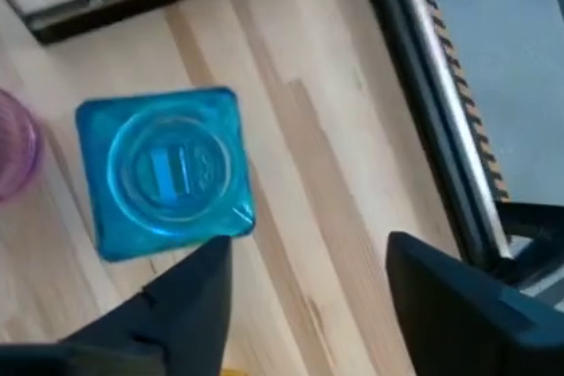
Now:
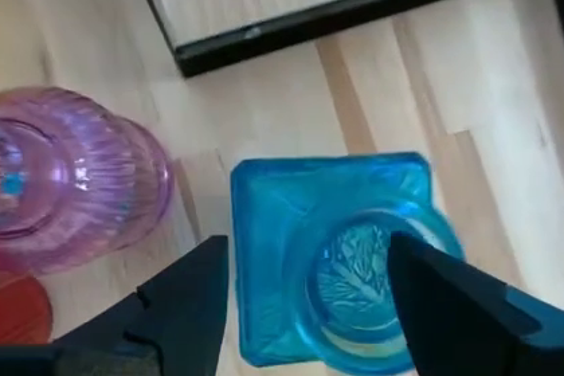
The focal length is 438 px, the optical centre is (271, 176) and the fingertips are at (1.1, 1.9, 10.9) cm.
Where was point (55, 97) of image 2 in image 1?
out of view
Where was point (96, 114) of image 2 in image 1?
out of view
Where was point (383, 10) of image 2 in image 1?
out of view
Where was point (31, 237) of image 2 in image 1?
out of view
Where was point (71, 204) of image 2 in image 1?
out of view
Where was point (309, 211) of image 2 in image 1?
[131, 129]
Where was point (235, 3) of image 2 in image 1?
out of view
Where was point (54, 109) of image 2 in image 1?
out of view
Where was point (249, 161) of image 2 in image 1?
[96, 102]
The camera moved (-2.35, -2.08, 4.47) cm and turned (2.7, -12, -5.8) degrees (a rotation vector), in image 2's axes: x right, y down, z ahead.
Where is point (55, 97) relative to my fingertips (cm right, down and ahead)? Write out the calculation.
Match in image 1: out of view, so can't triangulate
Estimated depth ≈ 12.9 cm
Right of the camera = (x - centre x) * depth / focal length = (55 - 271) * 12.9 / 438 = -6.4 cm
Down from the camera = (y - centre y) * depth / focal length = (97 - 176) * 12.9 / 438 = -2.3 cm
Offset = (right, down, depth) - fingertips = (-6.4, -2.3, 12.9) - (1.1, 1.9, 10.9) = (-7.5, -4.2, 2.0) cm
Between the fingers? no
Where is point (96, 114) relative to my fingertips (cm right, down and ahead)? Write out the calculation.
Match in image 1: out of view, so can't triangulate
Estimated depth ≈ 13.7 cm
Right of the camera = (x - centre x) * depth / focal length = (96 - 271) * 13.7 / 438 = -5.5 cm
Down from the camera = (y - centre y) * depth / focal length = (114 - 176) * 13.7 / 438 = -1.9 cm
Offset = (right, down, depth) - fingertips = (-5.5, -1.9, 13.7) - (1.1, 1.9, 10.9) = (-6.6, -3.8, 2.8) cm
Between the fingers? no
